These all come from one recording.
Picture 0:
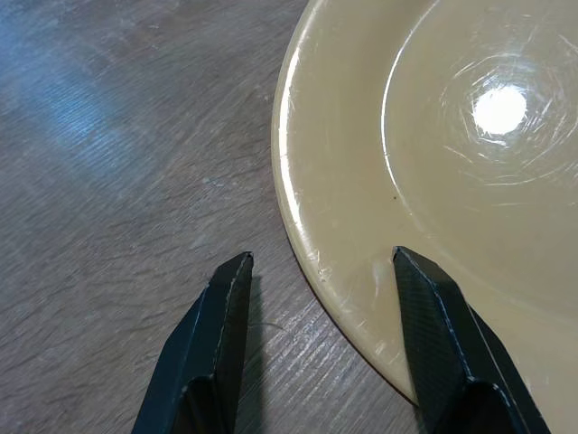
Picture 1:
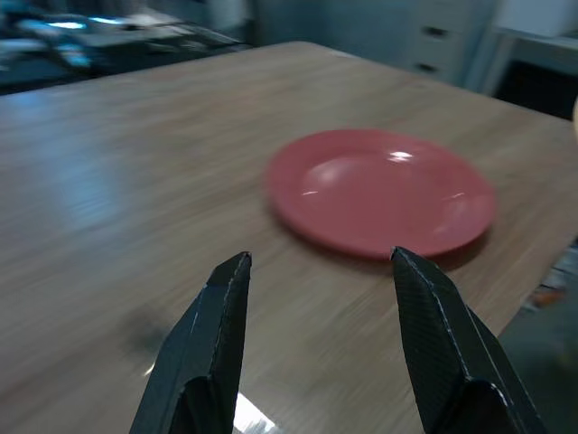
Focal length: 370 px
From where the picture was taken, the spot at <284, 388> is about 200 mm away.
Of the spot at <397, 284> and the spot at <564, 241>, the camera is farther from the spot at <564, 241>.
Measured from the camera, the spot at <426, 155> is 385 mm away.
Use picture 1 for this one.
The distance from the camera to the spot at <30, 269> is 256 mm.
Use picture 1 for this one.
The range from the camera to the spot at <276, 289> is 251 mm.
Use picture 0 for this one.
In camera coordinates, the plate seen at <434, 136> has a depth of 120 mm.
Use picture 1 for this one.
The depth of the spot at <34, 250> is 270 mm.
